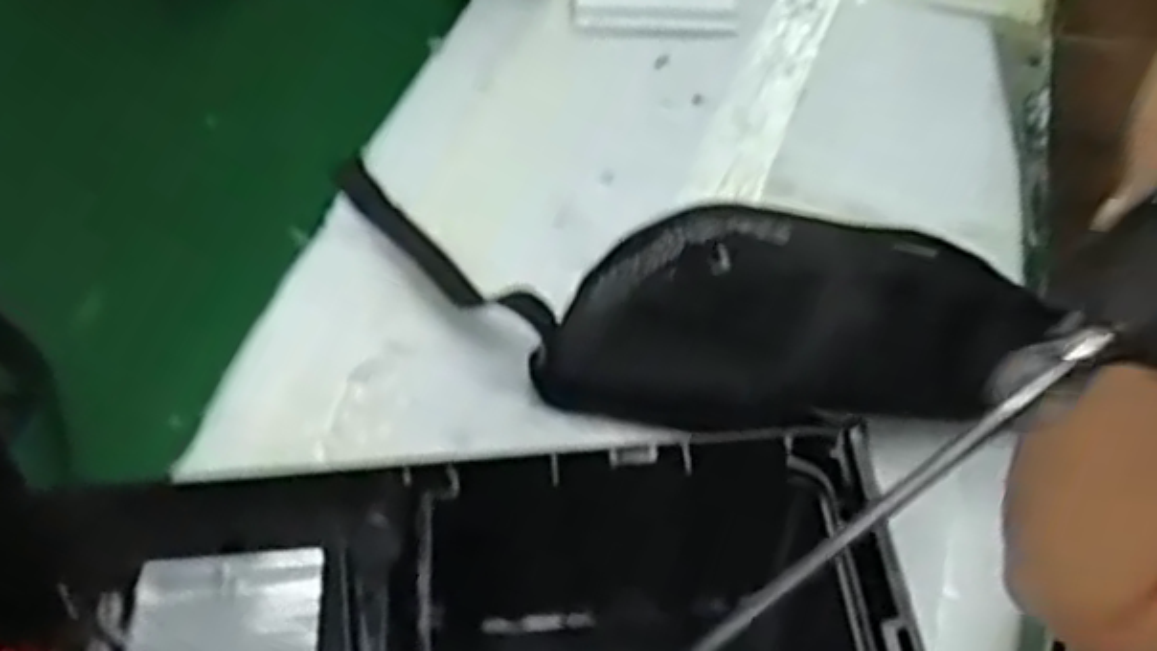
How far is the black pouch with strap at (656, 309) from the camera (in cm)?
67.5
